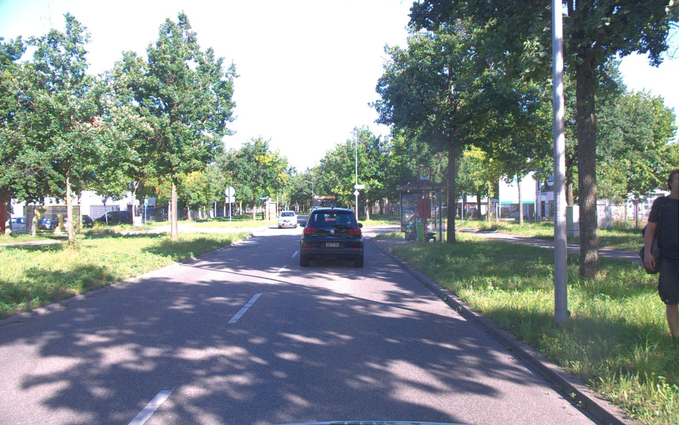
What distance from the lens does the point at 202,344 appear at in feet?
22.0

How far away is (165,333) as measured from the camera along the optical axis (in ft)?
24.2

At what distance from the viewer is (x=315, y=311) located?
900 centimetres

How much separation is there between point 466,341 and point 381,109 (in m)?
15.0

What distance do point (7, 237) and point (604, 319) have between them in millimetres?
35822

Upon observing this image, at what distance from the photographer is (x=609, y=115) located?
26939 millimetres

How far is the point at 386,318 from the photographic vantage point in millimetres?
8353

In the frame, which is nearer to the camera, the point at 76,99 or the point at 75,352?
the point at 75,352

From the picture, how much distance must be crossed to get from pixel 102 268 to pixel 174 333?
7.73 metres

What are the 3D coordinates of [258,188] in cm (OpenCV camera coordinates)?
(-1000, -221, 6614)

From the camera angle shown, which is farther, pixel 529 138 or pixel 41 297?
pixel 529 138

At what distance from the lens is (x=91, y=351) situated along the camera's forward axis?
21.8 feet

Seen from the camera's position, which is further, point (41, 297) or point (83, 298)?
point (83, 298)

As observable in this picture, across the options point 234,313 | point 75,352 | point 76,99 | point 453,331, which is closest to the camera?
point 75,352

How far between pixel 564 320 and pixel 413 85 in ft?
48.8

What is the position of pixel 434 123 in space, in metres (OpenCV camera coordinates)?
(3.54, -3.20, 22.56)

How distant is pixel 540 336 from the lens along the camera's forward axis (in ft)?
21.6

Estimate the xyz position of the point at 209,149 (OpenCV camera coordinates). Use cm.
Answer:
(-687, -286, 2895)

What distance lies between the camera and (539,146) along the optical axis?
20.0 meters

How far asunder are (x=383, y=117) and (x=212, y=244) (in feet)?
34.2

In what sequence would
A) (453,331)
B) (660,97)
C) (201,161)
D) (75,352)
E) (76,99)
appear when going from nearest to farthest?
1. (75,352)
2. (453,331)
3. (76,99)
4. (201,161)
5. (660,97)

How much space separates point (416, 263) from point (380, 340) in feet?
28.6

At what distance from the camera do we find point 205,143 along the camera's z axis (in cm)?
2914
